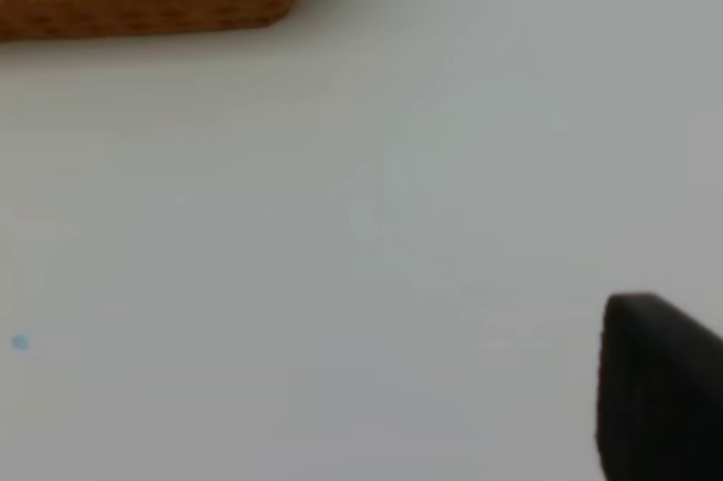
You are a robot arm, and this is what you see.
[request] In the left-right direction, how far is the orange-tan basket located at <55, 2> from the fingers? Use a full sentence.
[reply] The lateral offset of the orange-tan basket located at <55, 2> from the gripper fingertips is 0.095 metres to the left.
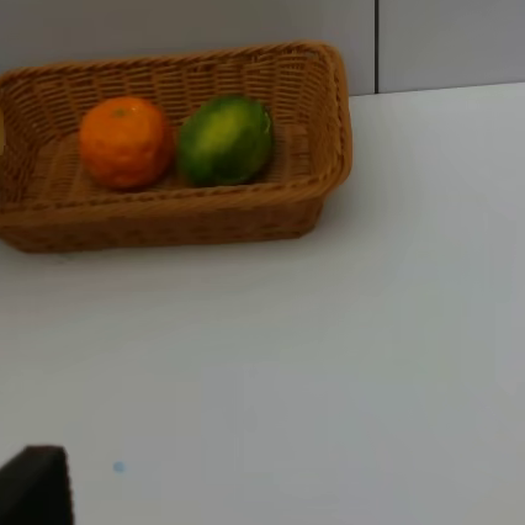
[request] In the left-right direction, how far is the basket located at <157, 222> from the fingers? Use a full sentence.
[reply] The lateral offset of the basket located at <157, 222> from the gripper fingertips is 0.087 metres to the left.
